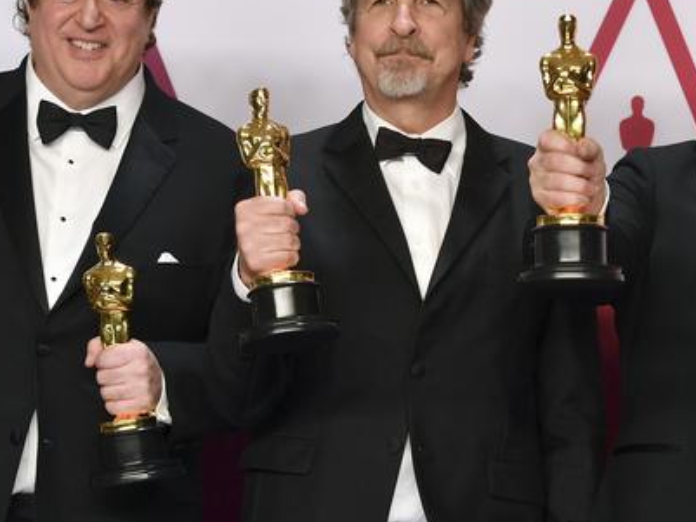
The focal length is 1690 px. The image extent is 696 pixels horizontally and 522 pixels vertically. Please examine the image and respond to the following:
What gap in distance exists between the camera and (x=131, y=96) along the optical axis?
3.59 m

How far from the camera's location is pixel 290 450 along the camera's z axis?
3247mm

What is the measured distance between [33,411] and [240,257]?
0.58 m

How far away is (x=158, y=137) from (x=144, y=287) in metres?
0.33

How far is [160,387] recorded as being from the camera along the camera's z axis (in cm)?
325

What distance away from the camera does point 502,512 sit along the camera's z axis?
323 centimetres

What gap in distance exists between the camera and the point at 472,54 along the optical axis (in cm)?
359

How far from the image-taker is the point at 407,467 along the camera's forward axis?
3.22m

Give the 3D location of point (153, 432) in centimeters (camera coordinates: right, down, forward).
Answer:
(-36, 32, 318)

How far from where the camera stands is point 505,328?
10.8 ft

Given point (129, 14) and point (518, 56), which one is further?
point (518, 56)

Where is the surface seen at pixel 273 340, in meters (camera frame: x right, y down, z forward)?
(-0.13, 0.14, 2.96)

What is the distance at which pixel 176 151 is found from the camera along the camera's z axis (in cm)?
352

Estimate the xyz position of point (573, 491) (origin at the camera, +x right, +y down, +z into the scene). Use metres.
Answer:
(0.44, 0.45, 3.26)

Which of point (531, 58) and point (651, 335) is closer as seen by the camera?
point (651, 335)

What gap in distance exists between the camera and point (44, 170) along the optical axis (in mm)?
3500

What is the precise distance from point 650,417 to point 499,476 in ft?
1.02

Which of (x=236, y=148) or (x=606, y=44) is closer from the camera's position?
(x=236, y=148)

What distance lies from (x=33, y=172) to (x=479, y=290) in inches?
37.8

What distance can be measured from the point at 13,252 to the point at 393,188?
769 mm

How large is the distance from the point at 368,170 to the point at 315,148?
0.52ft
